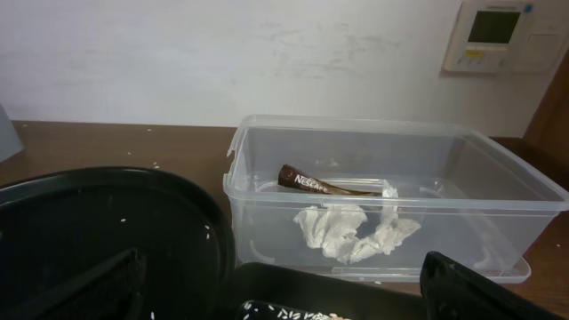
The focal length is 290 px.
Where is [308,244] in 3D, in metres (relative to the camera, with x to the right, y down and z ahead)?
(0.026, 0.083, 0.282)

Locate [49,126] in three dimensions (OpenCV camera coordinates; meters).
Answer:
(-0.477, -0.067, 0.585)

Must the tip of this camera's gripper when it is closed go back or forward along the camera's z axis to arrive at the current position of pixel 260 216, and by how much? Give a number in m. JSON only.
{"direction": "forward", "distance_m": 0.167}

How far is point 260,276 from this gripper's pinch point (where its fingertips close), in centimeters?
18.2

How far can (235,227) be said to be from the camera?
27.4 cm

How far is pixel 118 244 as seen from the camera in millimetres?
317

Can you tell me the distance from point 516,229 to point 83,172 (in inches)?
20.52

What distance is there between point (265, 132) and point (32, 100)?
0.522 m

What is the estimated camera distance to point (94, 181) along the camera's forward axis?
407mm

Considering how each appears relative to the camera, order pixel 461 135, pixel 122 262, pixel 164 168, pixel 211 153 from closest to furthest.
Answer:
1. pixel 122 262
2. pixel 461 135
3. pixel 164 168
4. pixel 211 153

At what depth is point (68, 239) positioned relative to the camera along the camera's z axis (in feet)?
1.049

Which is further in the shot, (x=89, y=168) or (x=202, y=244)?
(x=89, y=168)

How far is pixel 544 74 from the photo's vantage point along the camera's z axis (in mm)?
552

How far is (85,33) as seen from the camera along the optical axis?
1.719 feet

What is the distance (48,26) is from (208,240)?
1.677 ft

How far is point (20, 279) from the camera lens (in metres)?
0.275

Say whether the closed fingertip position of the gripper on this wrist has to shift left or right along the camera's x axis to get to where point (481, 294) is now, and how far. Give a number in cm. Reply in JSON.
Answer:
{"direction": "right", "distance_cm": 4.7}

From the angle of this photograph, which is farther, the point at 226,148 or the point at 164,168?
the point at 226,148

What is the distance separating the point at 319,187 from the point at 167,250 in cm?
19.3

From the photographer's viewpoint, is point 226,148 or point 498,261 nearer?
point 498,261

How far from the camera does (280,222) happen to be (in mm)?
266

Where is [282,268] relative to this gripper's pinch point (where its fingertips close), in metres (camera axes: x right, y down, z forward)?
(0.000, 0.063, 0.163)

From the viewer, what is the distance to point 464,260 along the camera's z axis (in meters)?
0.291

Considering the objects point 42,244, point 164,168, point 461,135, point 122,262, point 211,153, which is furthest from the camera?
point 211,153

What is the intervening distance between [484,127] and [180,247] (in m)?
0.645

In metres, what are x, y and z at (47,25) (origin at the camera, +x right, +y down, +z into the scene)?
(-0.423, -0.242, 0.516)

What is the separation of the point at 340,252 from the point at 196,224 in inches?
6.78
